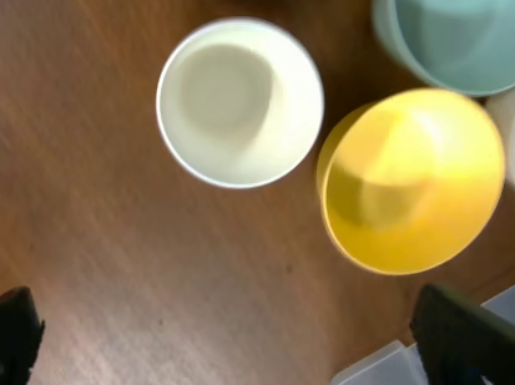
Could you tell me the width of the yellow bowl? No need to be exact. I'd estimate 12 centimeters.
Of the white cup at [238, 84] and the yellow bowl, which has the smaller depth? the white cup
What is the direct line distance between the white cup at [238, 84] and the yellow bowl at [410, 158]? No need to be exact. It's about 14 centimeters.
